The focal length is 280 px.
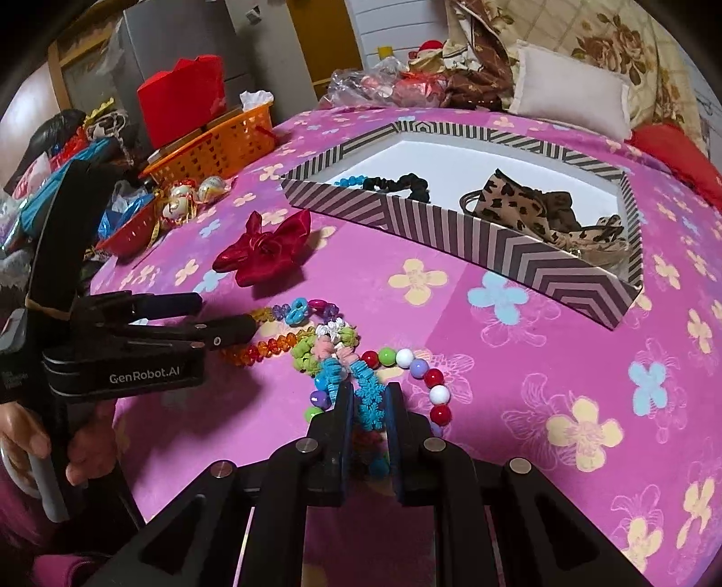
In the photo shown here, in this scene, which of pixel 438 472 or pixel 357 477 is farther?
pixel 357 477

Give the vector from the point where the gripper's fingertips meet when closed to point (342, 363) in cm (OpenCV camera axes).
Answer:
(-1.2, -1.4, 1.5)

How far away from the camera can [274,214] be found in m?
0.291

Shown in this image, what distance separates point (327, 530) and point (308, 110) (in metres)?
1.724

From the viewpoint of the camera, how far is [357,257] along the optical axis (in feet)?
0.671

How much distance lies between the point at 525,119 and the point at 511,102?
330mm

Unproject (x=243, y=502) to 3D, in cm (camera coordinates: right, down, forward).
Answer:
(-3.5, 5.3, 6.3)

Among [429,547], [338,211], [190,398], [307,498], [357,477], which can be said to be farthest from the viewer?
[338,211]

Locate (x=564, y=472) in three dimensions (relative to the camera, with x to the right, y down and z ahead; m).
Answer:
(0.090, 0.068, 0.087)

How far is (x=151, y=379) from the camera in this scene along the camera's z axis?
3.61 inches

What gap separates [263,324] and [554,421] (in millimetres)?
183

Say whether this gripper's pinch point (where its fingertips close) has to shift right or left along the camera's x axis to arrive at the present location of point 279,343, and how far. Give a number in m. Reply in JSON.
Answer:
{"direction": "left", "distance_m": 0.052}

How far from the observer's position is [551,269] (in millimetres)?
129

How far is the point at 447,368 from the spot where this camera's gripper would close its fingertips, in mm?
44

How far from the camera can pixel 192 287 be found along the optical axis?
23.9 cm

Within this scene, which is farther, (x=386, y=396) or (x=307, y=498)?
(x=386, y=396)

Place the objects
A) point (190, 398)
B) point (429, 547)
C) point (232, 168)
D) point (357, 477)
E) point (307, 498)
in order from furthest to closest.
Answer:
point (232, 168) → point (190, 398) → point (357, 477) → point (429, 547) → point (307, 498)

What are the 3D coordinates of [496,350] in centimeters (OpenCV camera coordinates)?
(7.0, 1.6, 13.4)

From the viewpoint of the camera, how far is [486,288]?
161 millimetres

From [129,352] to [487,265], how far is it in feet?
0.659

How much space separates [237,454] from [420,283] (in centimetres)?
14.9

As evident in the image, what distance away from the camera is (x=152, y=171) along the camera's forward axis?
0.359m

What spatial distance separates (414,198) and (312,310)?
5.53 inches

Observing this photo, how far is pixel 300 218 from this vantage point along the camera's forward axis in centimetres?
21.3

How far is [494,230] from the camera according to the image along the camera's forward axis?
0.462 ft

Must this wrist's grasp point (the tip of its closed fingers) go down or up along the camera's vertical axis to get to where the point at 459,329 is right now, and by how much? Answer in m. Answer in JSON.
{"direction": "up", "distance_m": 0.032}

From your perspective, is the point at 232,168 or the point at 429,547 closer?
the point at 429,547
